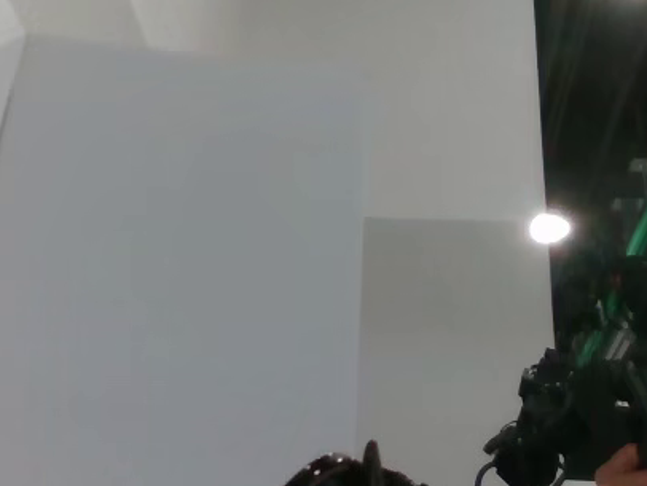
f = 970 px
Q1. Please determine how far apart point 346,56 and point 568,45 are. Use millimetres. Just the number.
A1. 2022

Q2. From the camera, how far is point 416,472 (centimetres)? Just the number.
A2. 181.9

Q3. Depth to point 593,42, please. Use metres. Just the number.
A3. 4.041

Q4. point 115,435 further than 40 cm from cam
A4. Yes

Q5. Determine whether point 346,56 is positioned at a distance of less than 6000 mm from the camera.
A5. Yes

